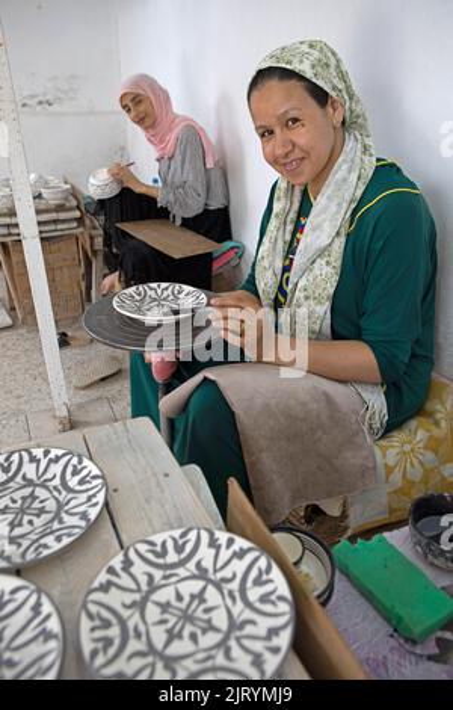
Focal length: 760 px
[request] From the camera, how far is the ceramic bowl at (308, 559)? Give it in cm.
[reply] Somewhere near 120.6 cm.
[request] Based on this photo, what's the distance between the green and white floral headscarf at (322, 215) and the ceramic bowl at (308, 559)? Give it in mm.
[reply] Roughly 748 mm in a straight line.
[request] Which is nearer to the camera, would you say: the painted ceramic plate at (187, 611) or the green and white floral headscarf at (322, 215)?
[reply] Should be the painted ceramic plate.
